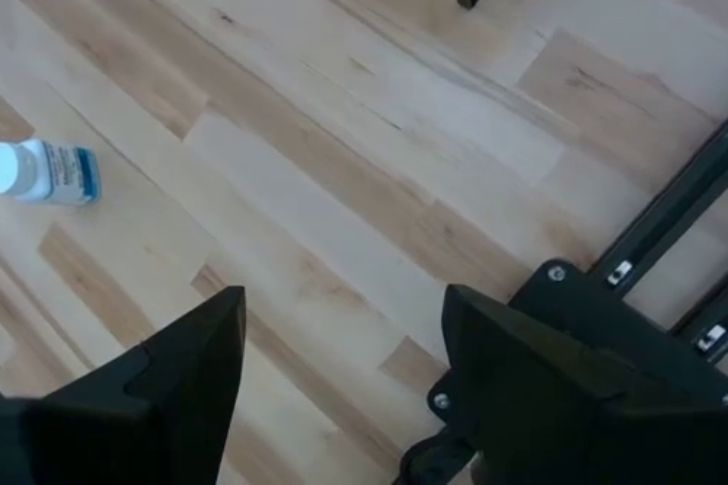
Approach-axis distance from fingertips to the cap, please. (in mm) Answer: 249 mm
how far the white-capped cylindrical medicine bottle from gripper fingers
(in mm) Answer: 343 mm
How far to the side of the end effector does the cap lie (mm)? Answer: left by 235 mm
